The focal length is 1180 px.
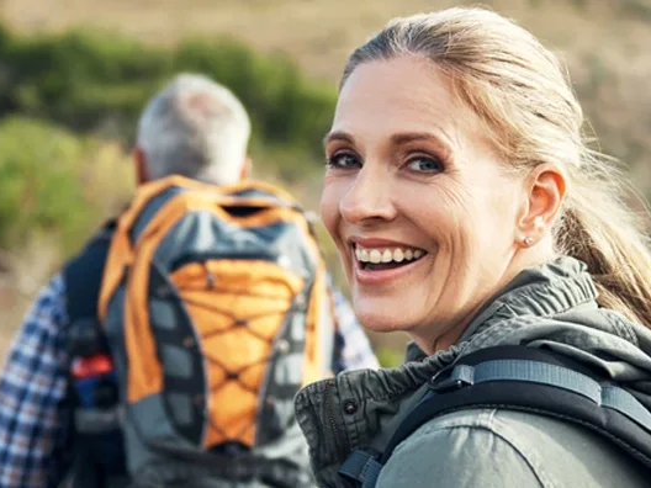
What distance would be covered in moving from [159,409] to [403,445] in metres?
1.76

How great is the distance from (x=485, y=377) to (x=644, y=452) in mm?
176

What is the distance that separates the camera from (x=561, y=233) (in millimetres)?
1834

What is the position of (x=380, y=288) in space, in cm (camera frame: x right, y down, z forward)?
(7, 6, 160)

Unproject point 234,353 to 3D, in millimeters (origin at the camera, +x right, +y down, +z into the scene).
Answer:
(-227, 273, 2957)

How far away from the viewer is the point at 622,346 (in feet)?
4.34

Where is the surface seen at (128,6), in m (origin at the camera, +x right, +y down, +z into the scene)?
(-6.51, -7.86, 39.10)

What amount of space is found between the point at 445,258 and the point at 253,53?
1932 cm

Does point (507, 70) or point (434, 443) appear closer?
point (434, 443)

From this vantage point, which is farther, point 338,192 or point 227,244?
point 227,244

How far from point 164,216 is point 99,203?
733cm

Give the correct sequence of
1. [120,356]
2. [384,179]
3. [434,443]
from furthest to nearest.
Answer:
[120,356]
[384,179]
[434,443]

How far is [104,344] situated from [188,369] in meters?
0.28

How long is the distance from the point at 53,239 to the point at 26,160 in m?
0.92

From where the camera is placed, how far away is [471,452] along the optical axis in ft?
3.80

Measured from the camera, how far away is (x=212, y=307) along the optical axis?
2.97 metres

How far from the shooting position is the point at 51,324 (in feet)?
10.4

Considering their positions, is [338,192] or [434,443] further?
[338,192]

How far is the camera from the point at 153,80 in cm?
1968

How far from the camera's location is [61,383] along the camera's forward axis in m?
3.17

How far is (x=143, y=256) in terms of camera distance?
3.03 m

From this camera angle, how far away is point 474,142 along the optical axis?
155 cm

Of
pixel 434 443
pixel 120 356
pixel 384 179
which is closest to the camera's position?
pixel 434 443
